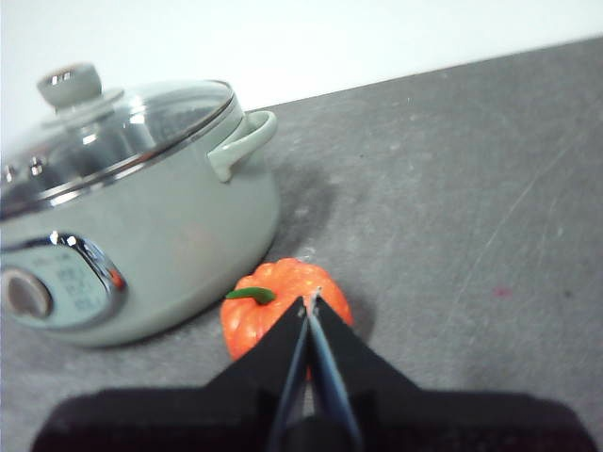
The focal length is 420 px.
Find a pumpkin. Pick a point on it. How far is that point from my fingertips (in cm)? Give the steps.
Where the fingertips would meet: at (308, 306), depth ≈ 13.4 cm
Pumpkin: at (272, 310), depth ≈ 25.0 cm
Ahead = object depth - fingertip depth = 25.0 - 13.4 = 11.6 cm
Right of the fingertips ≈ -2.1 cm
Down from the fingertips ≈ 2.5 cm
Total distance = sqrt(ahead^2 + right^2 + down^2) = sqrt(11.6^2 + (-2.1)^2 + 2.5^2) = 12.1 cm
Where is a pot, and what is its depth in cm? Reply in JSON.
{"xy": [141, 245], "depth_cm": 28.6}
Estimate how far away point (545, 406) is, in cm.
5.6
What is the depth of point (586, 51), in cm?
58.2
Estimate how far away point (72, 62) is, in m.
0.853
